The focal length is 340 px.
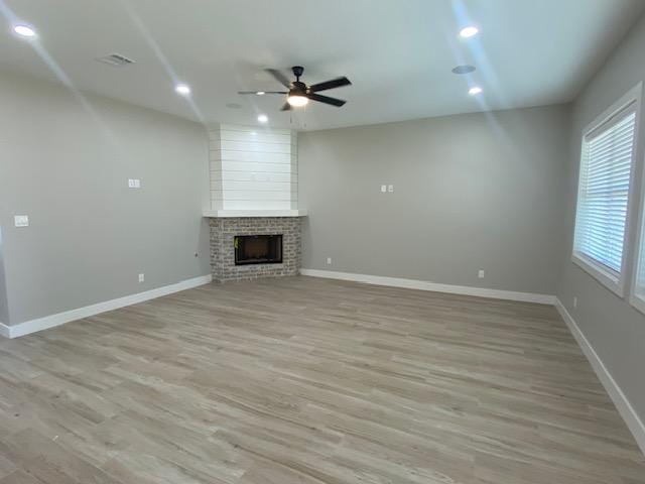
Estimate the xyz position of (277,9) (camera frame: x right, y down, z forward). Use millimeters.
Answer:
(-315, -1630, 2412)

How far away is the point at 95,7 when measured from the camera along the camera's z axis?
2.39 metres

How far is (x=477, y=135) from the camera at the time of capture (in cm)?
518

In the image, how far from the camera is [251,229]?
6309mm

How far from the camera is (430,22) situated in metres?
2.57

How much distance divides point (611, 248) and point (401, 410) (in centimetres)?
229

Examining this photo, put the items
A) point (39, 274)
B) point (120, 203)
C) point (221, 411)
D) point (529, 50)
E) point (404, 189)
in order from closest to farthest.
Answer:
point (221, 411) → point (529, 50) → point (39, 274) → point (120, 203) → point (404, 189)

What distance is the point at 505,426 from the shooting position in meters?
2.26

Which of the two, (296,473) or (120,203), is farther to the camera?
(120,203)

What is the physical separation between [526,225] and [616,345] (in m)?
2.74

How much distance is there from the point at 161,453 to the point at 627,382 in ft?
10.0

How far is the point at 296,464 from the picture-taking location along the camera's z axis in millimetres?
1921

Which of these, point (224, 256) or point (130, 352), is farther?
point (224, 256)

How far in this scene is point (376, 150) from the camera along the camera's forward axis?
5953 mm

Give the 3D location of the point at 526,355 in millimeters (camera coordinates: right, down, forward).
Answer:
(1967, 1093, 3312)

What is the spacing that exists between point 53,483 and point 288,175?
5431mm

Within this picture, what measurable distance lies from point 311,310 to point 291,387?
1967 mm

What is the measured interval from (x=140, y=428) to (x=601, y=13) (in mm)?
4208

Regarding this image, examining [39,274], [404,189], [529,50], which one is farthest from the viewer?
[404,189]

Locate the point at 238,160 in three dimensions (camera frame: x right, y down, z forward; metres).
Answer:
(-1.50, -1.44, 6.12)

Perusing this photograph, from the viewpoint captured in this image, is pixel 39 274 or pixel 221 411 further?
pixel 39 274

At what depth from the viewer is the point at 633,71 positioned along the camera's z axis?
8.37 feet

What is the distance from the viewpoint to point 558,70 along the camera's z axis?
3.46 meters
